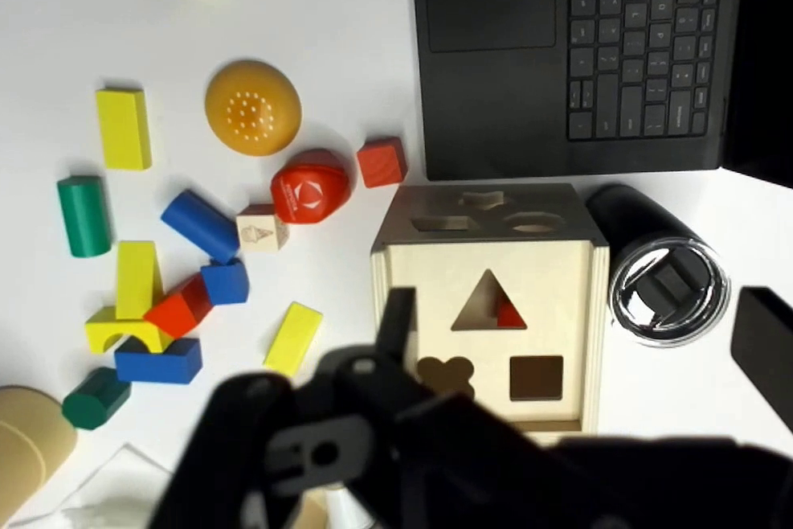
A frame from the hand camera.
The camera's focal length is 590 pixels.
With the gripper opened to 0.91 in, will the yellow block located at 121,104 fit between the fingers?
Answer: nope
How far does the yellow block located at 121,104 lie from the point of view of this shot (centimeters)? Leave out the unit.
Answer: 43.2
